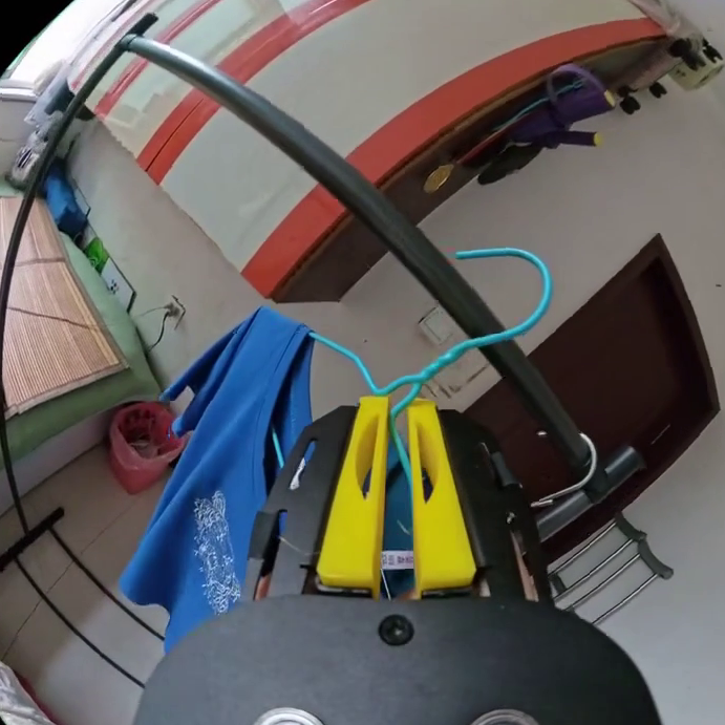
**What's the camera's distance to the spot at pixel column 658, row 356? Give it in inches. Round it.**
43 in.

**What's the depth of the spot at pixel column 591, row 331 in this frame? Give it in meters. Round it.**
1.13 m.

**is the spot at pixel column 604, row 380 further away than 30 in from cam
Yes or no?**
Yes.

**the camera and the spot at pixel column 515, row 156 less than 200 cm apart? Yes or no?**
Yes.

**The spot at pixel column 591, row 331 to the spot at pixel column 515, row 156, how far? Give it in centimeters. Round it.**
87 cm.

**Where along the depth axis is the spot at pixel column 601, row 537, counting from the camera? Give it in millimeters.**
1196 mm.

